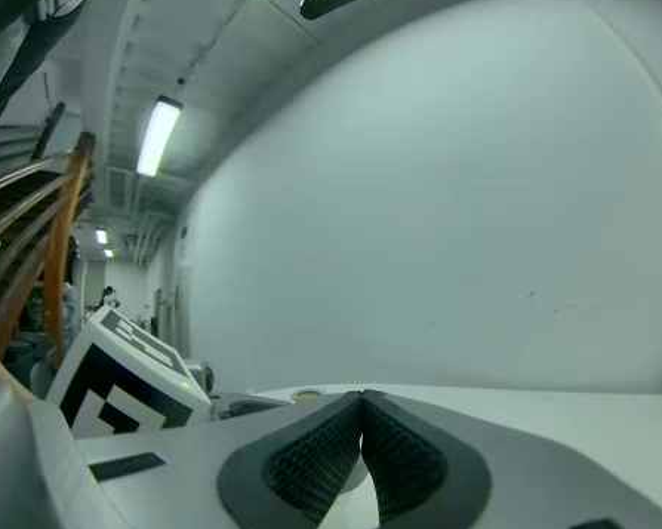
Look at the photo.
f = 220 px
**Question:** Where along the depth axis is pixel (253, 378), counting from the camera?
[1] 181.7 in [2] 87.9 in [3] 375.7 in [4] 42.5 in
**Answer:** 4

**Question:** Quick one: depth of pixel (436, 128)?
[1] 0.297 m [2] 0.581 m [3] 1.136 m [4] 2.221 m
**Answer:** 2

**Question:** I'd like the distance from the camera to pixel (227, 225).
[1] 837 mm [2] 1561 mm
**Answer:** 2

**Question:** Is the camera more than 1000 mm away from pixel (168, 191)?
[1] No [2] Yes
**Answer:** 2

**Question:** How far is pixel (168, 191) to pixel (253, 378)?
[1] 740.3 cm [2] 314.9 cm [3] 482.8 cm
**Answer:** 2

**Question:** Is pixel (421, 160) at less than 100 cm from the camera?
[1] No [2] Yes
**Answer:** 2

